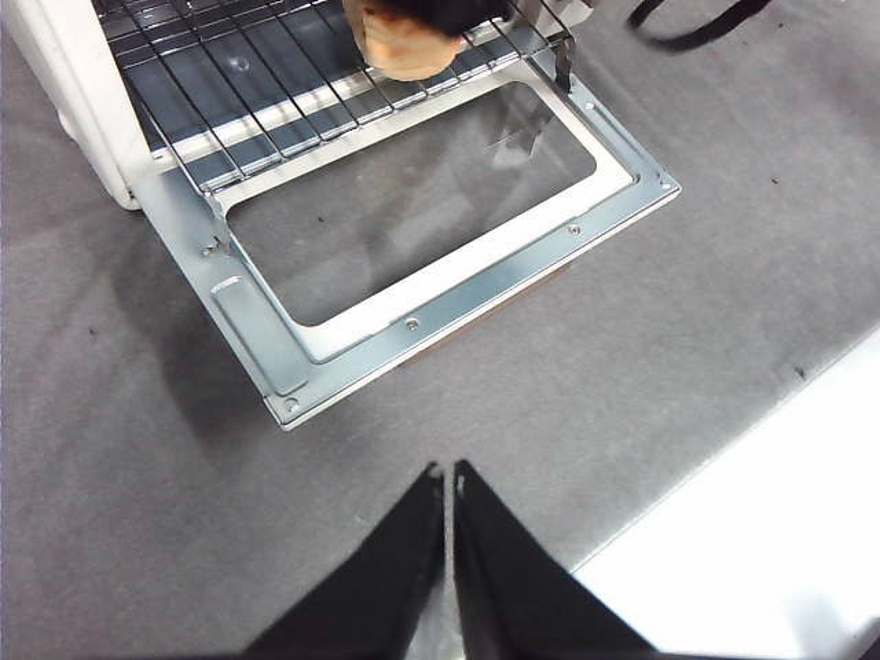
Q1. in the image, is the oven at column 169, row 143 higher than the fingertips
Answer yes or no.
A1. yes

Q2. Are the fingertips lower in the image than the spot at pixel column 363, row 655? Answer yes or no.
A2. no

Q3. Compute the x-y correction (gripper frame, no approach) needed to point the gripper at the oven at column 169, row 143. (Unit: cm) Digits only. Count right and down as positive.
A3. (-14.9, -4.8)

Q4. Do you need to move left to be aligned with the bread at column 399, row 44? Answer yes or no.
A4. yes

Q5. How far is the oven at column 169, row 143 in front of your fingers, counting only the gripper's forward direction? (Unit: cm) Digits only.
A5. 23.2

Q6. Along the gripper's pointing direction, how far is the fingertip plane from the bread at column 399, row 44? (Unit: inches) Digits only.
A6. 10.4

